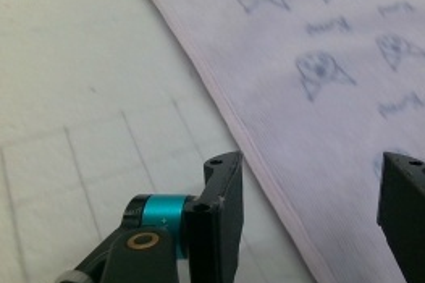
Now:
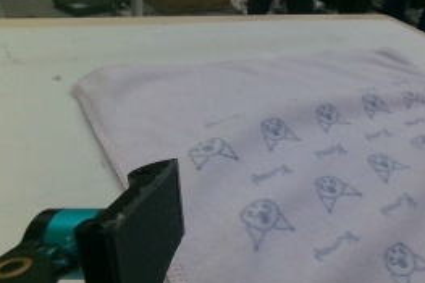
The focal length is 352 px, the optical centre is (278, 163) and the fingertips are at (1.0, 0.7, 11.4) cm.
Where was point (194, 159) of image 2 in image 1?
[242, 2]
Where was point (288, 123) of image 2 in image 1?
out of view
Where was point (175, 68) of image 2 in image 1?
out of view
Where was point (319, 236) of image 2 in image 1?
[380, 93]
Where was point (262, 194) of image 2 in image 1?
[318, 46]
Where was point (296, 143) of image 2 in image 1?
out of view
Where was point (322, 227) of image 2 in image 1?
[385, 83]
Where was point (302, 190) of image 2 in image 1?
[363, 46]
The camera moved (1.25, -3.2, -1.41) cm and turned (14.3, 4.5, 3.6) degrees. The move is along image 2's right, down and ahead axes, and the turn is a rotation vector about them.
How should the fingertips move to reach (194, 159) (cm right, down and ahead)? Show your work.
Match in image 1: (242, 2)
Lens distortion: small
With the camera's turn undone = (242, 2) rotated by (-14.3, -4.5, -3.6) degrees = (211, 101)
Shift in y = 101 - 159 = -58 px
Pixels from centre = 101 - 163 = -62 px
Depth = (focal length × move down - pixels from centre × move ahead) / shift = (352 × (-3.2) - (-62) × (-1.41)) / (-58) = (-1126.4 - 87.42) / (-58) = -1213.82 / (-58) = 20.9 cm
Right of the camera = (x - centre x) × depth / focal length = (194 - 278) × 20.9 / 352 = -5.0 cm
Down from the camera = (y - centre y) × depth / focal length = (159 - 163) × 20.9 / 352 = -0.2 cm
Offset = (right, down, depth) - fingertips = (-5.0, -0.2, 20.9) - (1.0, 0.7, 11.4) = (-6.0, -0.9, 9.5) cm
Between the fingers? no
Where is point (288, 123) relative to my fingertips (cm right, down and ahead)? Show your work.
Match in image 1: out of view, so can't triangulate
Depth by eye ≈ 26.5 cm
Right of the camera = (x - centre x) × depth / focal length = (288 - 278) × 26.5 / 352 = 0.8 cm
Down from the camera = (y - centre y) × depth / focal length = (123 - 163) × 26.5 / 352 = -3.0 cm
Offset = (right, down, depth) - fingertips = (0.8, -3.0, 26.5) - (1.0, 0.7, 11.4) = (-0.2, -3.7, 15.1) cm
Between the fingers? no
